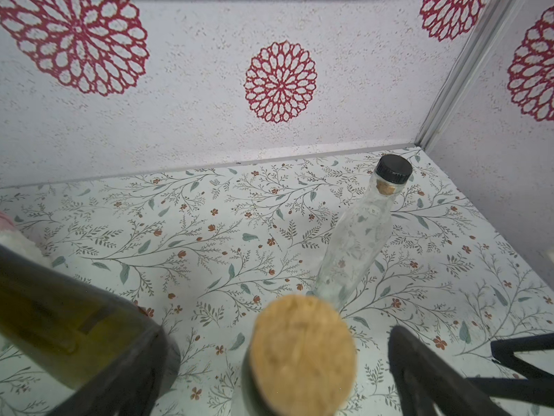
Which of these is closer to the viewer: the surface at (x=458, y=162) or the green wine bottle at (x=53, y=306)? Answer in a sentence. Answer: From the camera's viewpoint, the closer of the surface at (x=458, y=162) and the green wine bottle at (x=53, y=306) is the green wine bottle at (x=53, y=306).
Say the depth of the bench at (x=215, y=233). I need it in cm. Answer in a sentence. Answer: In camera coordinates, the bench at (x=215, y=233) has a depth of 47.0 cm.
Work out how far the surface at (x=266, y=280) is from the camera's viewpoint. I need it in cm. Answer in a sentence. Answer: Measured from the camera, the surface at (x=266, y=280) is 41.3 cm away.
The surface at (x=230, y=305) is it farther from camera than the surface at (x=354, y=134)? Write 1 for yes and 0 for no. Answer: 0
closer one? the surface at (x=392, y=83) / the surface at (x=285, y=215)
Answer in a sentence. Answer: Checking the surface at (x=392, y=83) against the surface at (x=285, y=215), the one with less depth is the surface at (x=285, y=215).
